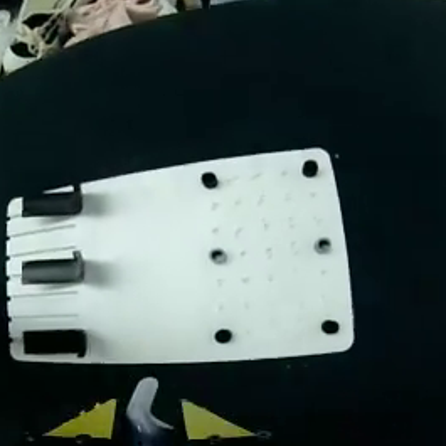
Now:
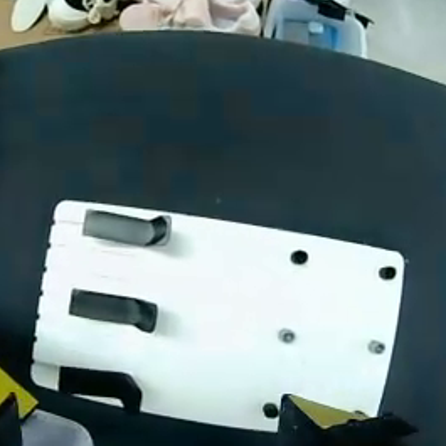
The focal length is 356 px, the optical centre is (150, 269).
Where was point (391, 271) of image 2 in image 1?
[313, 166]
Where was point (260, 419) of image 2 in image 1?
[214, 349]
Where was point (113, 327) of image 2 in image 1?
[62, 289]
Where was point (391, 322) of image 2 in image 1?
[333, 217]
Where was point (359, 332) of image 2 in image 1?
[296, 234]
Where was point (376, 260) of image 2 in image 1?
[294, 161]
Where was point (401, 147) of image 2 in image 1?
[297, 58]
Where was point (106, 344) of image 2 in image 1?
[58, 305]
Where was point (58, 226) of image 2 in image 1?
[12, 220]
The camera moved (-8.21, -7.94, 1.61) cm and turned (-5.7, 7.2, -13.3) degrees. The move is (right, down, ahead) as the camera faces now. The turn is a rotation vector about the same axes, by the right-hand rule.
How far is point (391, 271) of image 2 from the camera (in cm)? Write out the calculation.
Same point in image 1: (313, 166)
Lens distortion: too large to triangulate
Estimated depth ~ 23.8 cm
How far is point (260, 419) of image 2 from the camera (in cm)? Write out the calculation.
Same point in image 1: (214, 349)
Lens distortion: too large to triangulate
Estimated depth ~ 25.4 cm
